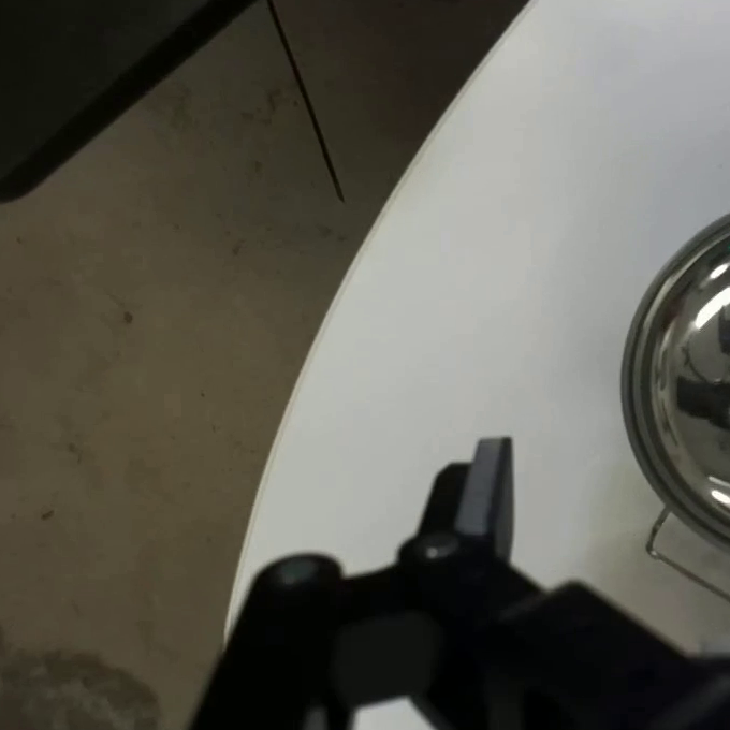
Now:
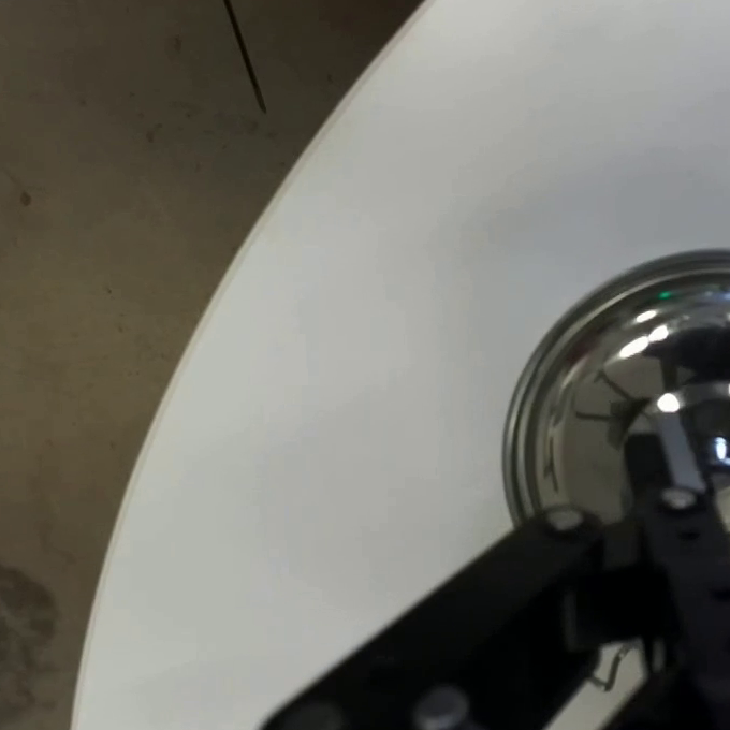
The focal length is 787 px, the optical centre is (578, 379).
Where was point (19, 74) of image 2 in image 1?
[121, 208]
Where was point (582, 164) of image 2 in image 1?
[636, 162]
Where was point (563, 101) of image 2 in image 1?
[615, 111]
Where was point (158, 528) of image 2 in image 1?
[289, 525]
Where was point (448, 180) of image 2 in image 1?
[523, 190]
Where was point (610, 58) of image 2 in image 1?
[652, 71]
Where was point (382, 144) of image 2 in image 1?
[466, 166]
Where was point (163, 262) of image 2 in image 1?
[250, 363]
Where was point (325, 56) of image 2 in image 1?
[388, 161]
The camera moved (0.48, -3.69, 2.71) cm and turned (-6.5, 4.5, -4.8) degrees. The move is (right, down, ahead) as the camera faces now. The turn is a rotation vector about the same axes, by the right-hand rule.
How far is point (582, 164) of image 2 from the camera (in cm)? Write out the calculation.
Same point in image 1: (636, 162)
Lens distortion: small
Corrected for the turn = (636, 162) rotated by (6.5, -4.5, 4.8) degrees = (598, 67)
Parallax in y = 67 - 164 = -97 px
Pixels from centre = 67 - 379 = -312 px
Depth = (focal length * move down - pixels from centre * move ahead) / parallax = (787 * (-3.69) - (-312) * 2.71) / (-97) = (-2904.03 - (-845.52)) / (-97) = -2058.51 / (-97) = 21.2 cm
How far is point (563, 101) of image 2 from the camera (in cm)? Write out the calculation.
Same point in image 1: (615, 111)
Lens distortion: small
Corrected for the turn = (615, 111) rotated by (6.5, -4.5, 4.8) degrees = (581, 9)
Parallax in y = 9 - 101 = -92 px
Pixels from centre = 9 - 379 = -370 px
Depth = (focal length * move down - pixels from centre * move ahead) / parallax = (787 * (-3.69) - (-370) * 2.71) / (-92) = (-2904.03 - (-1002.7)) / (-92) = -1901.33 / (-92) = 20.7 cm
